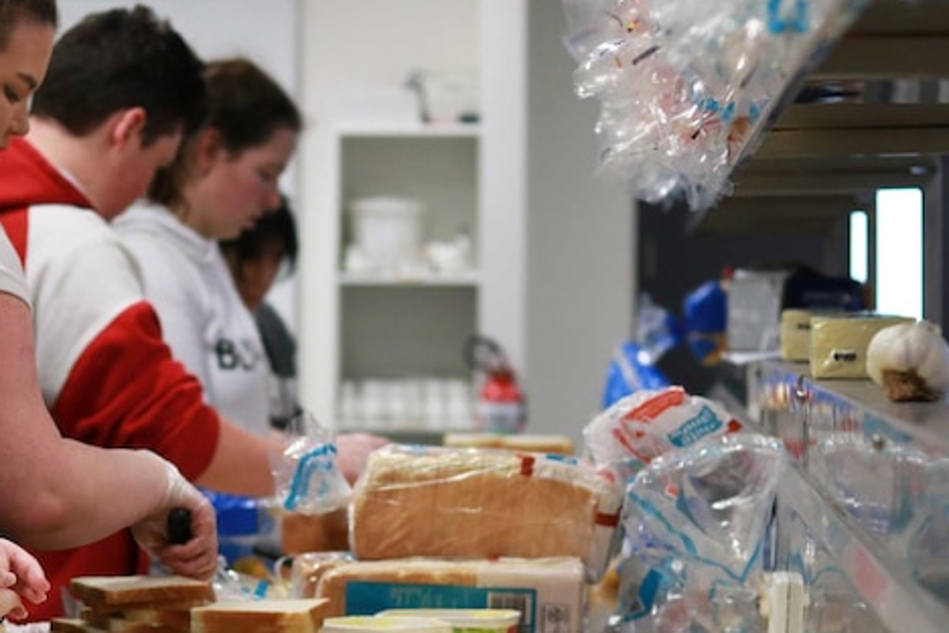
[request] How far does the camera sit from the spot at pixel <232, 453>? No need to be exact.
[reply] 3.0 meters
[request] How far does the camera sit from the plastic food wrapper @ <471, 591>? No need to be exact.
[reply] 2.6 meters
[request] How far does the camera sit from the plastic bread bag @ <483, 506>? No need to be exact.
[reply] 2.7 meters
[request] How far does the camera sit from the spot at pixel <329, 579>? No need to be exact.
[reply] 2.6 meters
